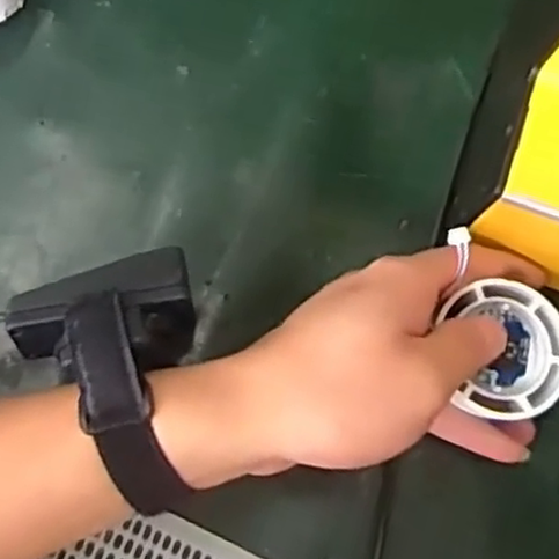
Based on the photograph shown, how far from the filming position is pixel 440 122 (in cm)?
39.5

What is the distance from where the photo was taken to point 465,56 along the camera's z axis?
40.7 cm

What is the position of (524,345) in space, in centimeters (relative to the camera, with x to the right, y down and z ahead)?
(9.6, 2.4, 33.6)

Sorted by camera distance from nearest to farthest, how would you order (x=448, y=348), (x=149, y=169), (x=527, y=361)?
1. (x=448, y=348)
2. (x=527, y=361)
3. (x=149, y=169)

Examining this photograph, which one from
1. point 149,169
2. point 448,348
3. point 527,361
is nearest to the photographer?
point 448,348

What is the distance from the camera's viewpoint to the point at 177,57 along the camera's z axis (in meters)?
0.396

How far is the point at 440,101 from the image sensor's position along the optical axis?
15.67 inches

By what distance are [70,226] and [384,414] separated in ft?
0.569

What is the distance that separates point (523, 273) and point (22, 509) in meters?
0.218

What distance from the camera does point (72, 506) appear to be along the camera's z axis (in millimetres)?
280

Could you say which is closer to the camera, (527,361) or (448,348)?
(448,348)

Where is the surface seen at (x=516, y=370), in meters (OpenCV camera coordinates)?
(0.092, 0.034, 0.335)

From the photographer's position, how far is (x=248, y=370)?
0.929 ft

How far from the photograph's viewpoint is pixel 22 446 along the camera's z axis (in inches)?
10.63

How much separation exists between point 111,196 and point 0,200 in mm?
55

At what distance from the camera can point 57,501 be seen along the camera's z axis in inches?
10.87

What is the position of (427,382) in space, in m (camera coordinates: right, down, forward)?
(0.049, 0.034, 0.286)

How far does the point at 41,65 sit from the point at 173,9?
7.8cm

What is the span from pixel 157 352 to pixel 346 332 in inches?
2.73

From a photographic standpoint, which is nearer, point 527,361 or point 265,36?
point 527,361

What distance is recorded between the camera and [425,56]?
405 mm

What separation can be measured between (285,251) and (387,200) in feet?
0.182
